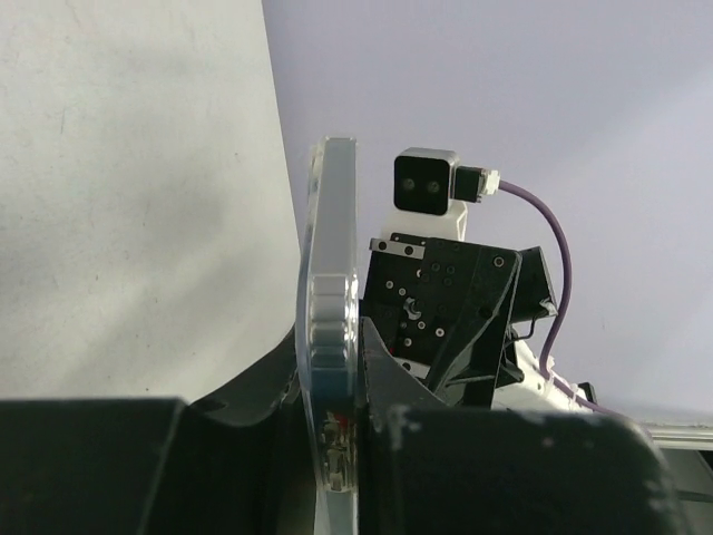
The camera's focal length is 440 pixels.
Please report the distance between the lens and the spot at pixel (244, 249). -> It's 22.4 inches away.
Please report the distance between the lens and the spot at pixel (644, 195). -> It's 28.4 inches away.
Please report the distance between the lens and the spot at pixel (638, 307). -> It's 31.4 inches away.
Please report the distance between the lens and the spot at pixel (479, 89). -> It's 27.3 inches away.
